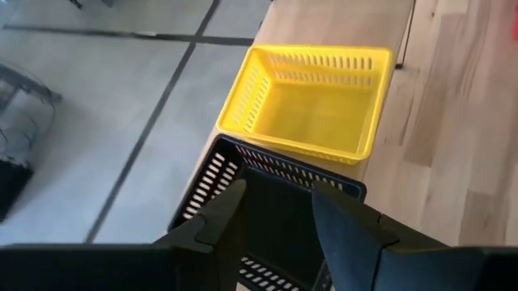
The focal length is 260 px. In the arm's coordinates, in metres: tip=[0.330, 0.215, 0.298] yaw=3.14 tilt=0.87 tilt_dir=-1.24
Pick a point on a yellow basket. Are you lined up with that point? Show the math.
Yellow basket: pixel (303, 106)
Going straight down, the gripper lands at: (348, 252)
Gap right in the picture: about -0.025 m
Gap up in the picture: about 0.181 m
Picture right, in the arm's axes = (cos(yaw), sin(yaw)) = (cos(3.14), sin(3.14)) = (-1.000, 0.002)
Picture up, in the arm's axes = (-sin(yaw), cos(yaw)) = (-0.002, -1.000)
Move = gap right * picture right + gap up * picture up = -0.025 * (-1.000, 0.002) + 0.181 * (-0.002, -1.000) = (0.025, -0.181) m
Goal = tip + move = (0.330, 0.215) + (0.025, -0.181) = (0.355, 0.034) m
Length of the move = sqrt(0.025^2 + (-0.181)^2) = 0.183 m
Lined up (within 0.02 m)? 0.183 >= 0.02, so no
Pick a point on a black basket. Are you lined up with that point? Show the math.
Black basket: pixel (283, 265)
Going straight down, the gripper lands at: (348, 252)
Gap right in the picture: about -0.052 m
Gap up in the picture: about -0.021 m
Picture right, in the arm's axes = (cos(yaw), sin(yaw)) = (cos(3.14), sin(3.14)) = (-1.000, 0.002)
Picture up, in the arm's axes = (-sin(yaw), cos(yaw)) = (-0.002, -1.000)
Move = gap right * picture right + gap up * picture up = -0.052 * (-1.000, 0.002) + (-0.021) * (-0.002, -1.000) = (0.052, 0.021) m
Goal = tip + move = (0.330, 0.215) + (0.052, 0.021) = (0.382, 0.236) m
Length of the move = sqrt(0.052^2 + 0.021^2) = 0.056 m
Lined up (within 0.02 m)? 0.056 >= 0.02, so no
